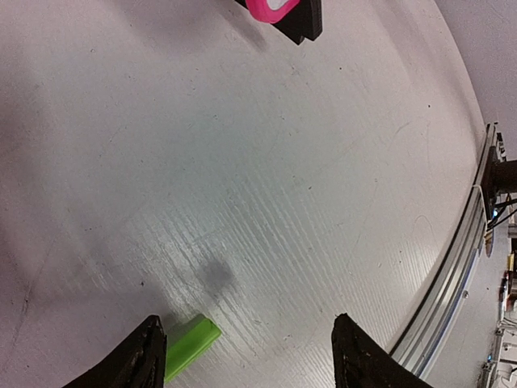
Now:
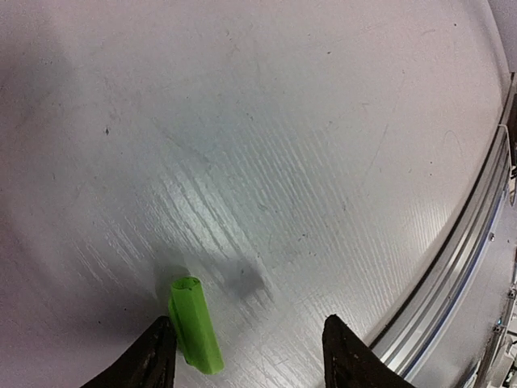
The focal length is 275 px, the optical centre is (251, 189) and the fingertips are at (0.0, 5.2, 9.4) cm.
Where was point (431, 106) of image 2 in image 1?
[402, 199]
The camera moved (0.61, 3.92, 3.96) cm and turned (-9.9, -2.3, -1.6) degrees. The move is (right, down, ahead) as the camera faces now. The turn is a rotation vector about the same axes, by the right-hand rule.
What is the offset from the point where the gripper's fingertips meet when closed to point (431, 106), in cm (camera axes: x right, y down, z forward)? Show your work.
Match in image 1: (402, 199)
Lens distortion: too large to triangulate
Estimated depth ≈ 17.4 cm
Right of the camera ≈ 13.8 cm
Down from the camera ≈ -6.4 cm
Offset = (right, down, depth) − fingertips = (13.8, -6.4, 17.4) − (0.0, 5.2, 9.4) = (13.8, -11.6, 8.0) cm
Between the fingers? no
